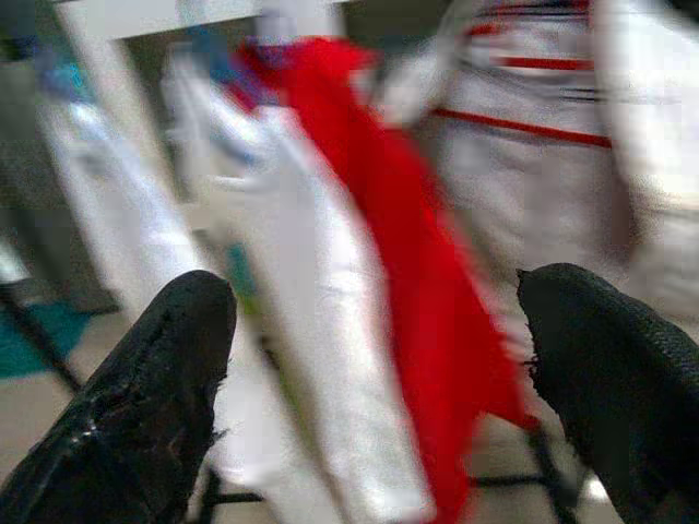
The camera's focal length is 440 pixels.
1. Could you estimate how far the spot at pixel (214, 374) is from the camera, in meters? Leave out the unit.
0.085
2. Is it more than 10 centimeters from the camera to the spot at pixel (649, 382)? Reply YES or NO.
NO
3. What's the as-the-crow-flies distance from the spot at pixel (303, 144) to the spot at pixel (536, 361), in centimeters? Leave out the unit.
23.9
